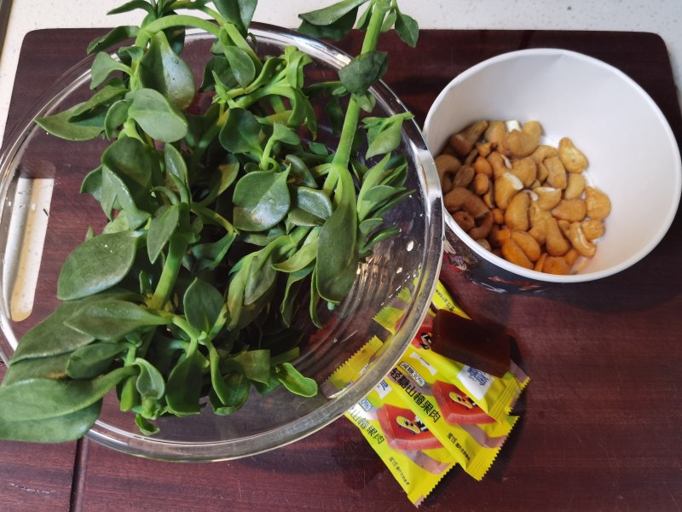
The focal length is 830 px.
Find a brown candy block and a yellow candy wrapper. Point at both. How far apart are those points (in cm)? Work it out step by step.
Brown candy block: pixel (471, 343), depth ≈ 43.6 cm
Yellow candy wrapper: pixel (436, 412), depth ≈ 43.6 cm
Gap across the image ≈ 4.1 cm
Depth gap = 43.6 − 43.6 = 0.0 cm
Distance = √(gap across the image² + depth gap²) = √(4.1² + 0.0²) = 4.1 cm
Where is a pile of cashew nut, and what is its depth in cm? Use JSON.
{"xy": [523, 195], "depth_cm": 46.8}
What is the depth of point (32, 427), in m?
0.311
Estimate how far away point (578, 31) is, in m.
0.505
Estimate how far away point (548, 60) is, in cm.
45.4
